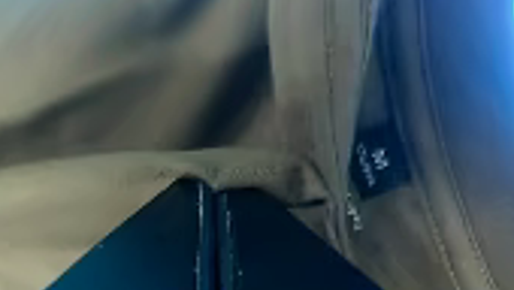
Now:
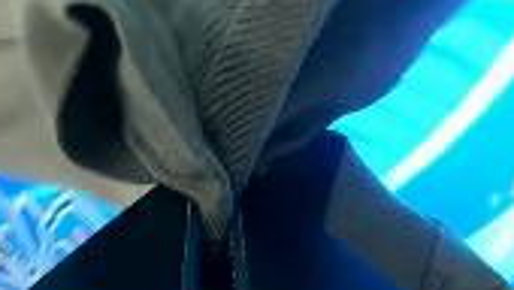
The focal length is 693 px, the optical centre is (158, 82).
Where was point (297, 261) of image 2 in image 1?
on the gripper
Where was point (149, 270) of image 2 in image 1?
on the gripper
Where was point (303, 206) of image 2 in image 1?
on the gripper
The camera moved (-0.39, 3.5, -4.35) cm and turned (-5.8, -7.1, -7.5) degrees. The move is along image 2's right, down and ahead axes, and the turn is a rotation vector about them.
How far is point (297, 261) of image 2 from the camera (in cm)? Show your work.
Same point in image 1: it moves with the camera, so can't triangulate
Depth by eye ≈ 11.2 cm
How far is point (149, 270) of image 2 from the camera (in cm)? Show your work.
Same point in image 1: it moves with the camera, so can't triangulate
Depth by eye ≈ 10.9 cm
